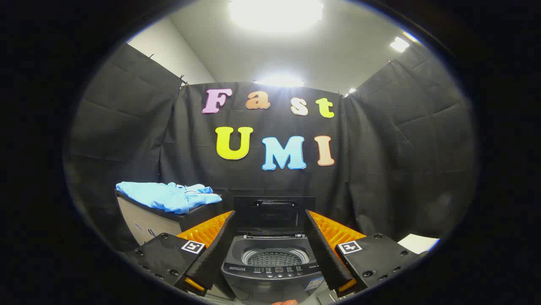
estimated depth of the clothes at pixel [167, 195]: 30.7cm
the clothes at pixel [167, 195] → the spot at pixel [328, 176] length: 110.3cm
the spot at pixel [351, 211] camera depth: 92.1cm
shallower of the spot at pixel [290, 85] and the spot at pixel [308, 69]: the spot at pixel [290, 85]
